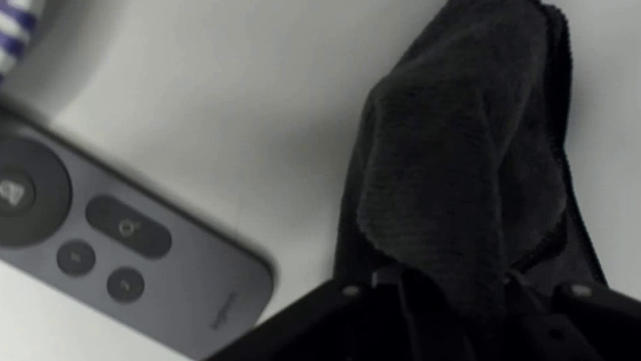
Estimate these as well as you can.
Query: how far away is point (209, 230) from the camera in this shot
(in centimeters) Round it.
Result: From the lens, point (209, 230) is about 19 centimeters away.
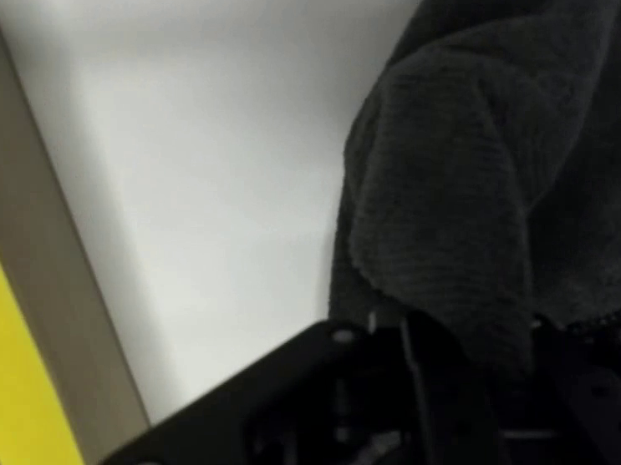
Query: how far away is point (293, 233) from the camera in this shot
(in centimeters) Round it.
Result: From the lens, point (293, 233) is about 20 centimeters away.
